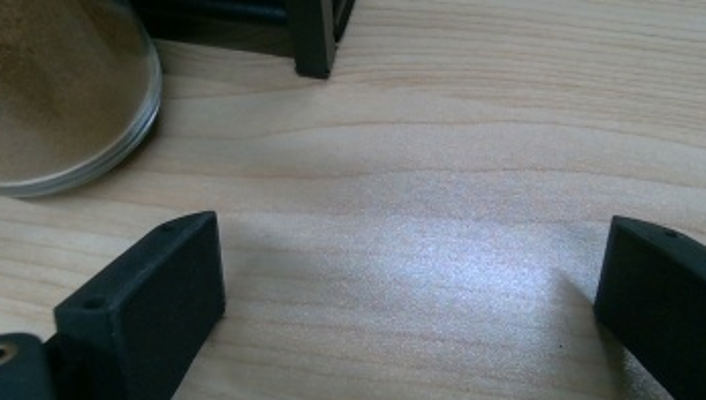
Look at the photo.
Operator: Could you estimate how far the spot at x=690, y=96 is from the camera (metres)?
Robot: Roughly 0.067 metres.
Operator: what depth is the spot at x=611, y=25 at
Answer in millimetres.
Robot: It's roughly 75 millimetres from the lens.
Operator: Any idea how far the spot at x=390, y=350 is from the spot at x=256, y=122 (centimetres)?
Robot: Estimated: 4.0 centimetres.
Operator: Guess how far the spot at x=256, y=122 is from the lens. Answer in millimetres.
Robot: 71 millimetres, roughly.
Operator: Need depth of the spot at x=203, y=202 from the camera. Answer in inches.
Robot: 2.6 inches.
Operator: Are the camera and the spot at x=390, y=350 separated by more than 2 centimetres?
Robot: yes
